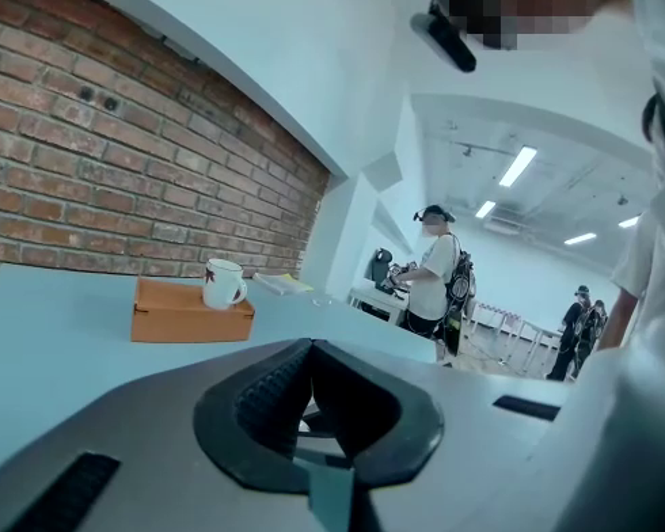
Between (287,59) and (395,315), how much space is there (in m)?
1.48

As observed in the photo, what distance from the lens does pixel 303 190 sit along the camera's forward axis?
0.98 meters

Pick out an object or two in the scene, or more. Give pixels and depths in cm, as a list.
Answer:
- white cup [223,282]: 35.8 cm
- brown box [190,312]: 31.7 cm

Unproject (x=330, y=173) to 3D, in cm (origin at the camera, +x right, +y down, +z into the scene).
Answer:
(-0.3, -54.4, 112.9)

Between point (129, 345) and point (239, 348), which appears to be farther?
point (239, 348)

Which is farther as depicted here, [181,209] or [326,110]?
[326,110]

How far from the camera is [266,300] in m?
0.70

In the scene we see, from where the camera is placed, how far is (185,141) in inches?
17.09

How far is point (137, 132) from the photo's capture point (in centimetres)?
31.3

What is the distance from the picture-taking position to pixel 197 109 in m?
0.42

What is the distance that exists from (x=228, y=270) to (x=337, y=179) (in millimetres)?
944

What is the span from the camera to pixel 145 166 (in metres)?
0.37

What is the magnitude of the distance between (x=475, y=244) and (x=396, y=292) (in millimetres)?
4018

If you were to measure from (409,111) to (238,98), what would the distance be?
1080 millimetres

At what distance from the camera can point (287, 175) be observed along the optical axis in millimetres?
848

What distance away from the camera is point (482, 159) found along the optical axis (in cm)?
258.4

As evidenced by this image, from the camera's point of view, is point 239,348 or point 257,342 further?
point 257,342

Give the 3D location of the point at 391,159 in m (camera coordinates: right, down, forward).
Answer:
(0.345, -0.588, 1.054)
